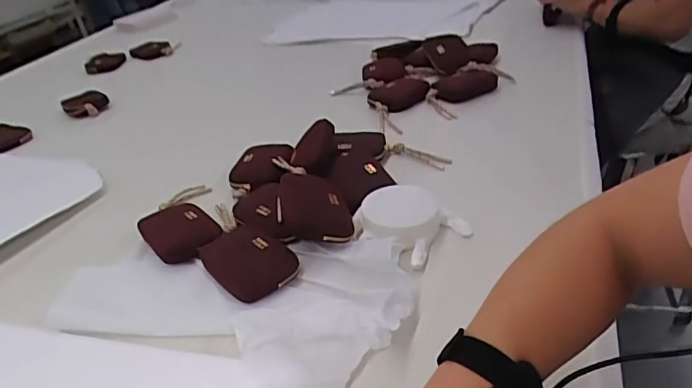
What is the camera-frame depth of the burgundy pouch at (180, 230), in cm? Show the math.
Edges: (154, 253), (202, 209)
Actual size across the line of sight ≈ 8.5 cm
Size in the image = √((202 - 154)² + (253 - 209)²) = 65 px
Focal length ≈ 500 px
Distance = focal length · actual size / size in the image = 500 · 8.5 / 65 = 65.4 cm
